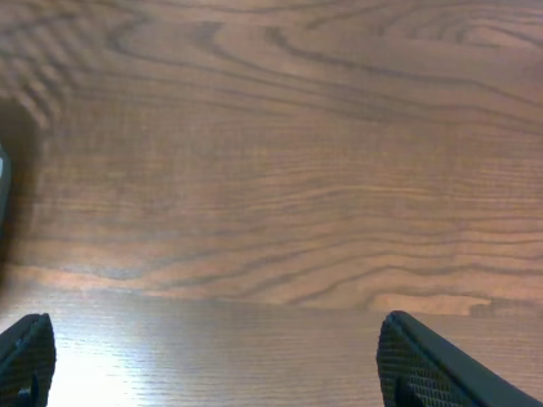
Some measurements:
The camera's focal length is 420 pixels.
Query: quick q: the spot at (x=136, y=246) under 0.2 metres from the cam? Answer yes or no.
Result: No.
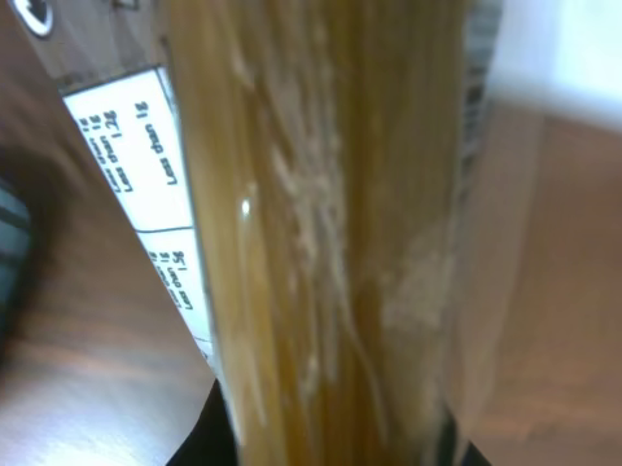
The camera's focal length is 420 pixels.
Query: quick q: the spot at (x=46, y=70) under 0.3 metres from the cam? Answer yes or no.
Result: No.
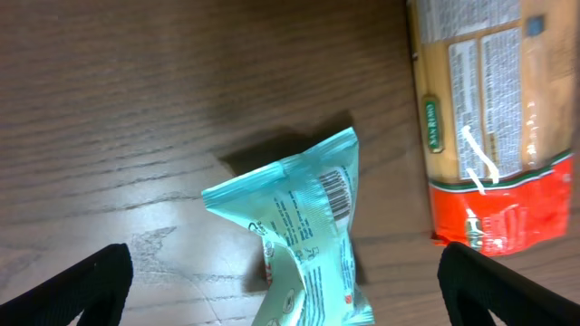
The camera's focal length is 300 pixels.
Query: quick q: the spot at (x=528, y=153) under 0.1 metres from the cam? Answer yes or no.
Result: No.
